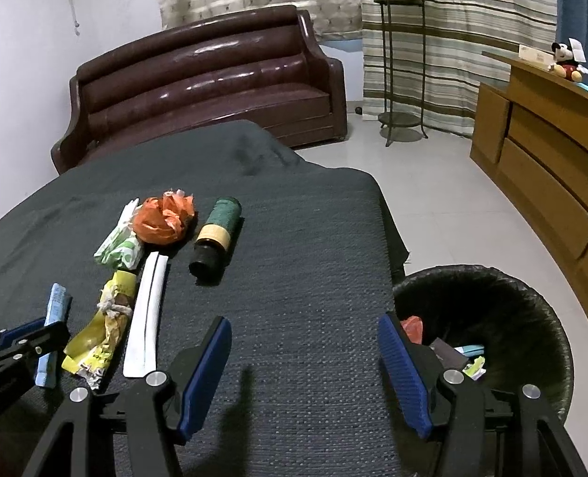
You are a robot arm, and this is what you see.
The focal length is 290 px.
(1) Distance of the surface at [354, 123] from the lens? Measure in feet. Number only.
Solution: 6.4
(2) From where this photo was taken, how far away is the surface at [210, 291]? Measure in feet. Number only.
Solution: 0.6
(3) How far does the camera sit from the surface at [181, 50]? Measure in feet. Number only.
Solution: 5.2
